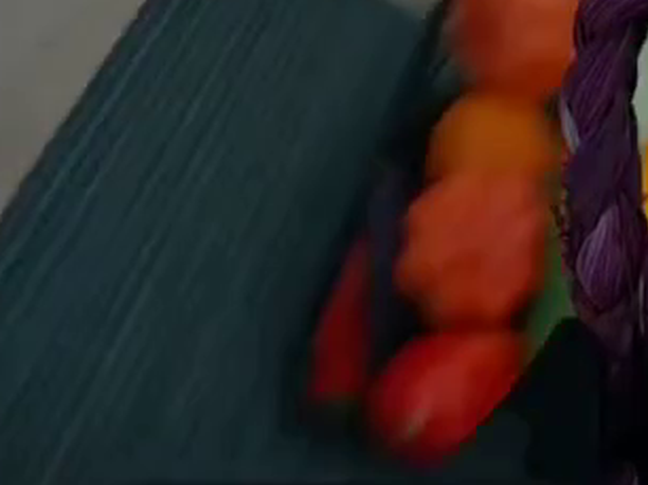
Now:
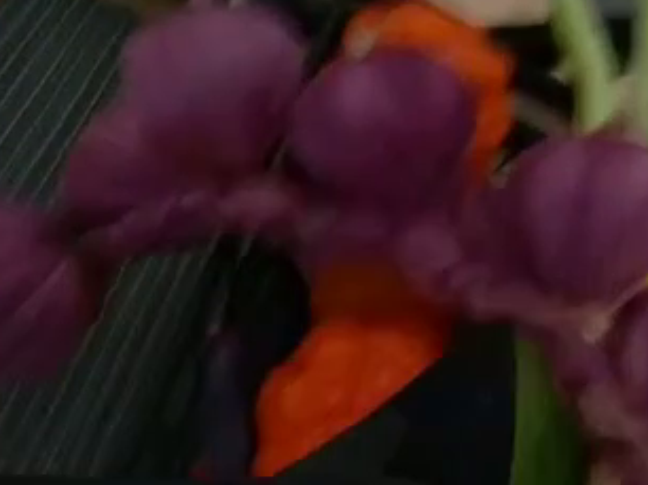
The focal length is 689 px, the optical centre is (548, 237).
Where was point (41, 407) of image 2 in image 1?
[235, 228]
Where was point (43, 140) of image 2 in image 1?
[233, 35]
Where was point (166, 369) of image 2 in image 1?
[316, 214]
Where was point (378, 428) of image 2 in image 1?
on the gripper
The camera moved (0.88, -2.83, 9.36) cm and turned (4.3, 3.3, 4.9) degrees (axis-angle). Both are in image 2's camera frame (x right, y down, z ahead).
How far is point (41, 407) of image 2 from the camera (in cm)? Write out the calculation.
Same point in image 1: (235, 228)
Lens distortion: too large to triangulate
Depth ≈ 26.3 cm
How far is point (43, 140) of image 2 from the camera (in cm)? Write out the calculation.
Same point in image 1: (233, 35)
Lens distortion: too large to triangulate
Depth ≈ 30.2 cm
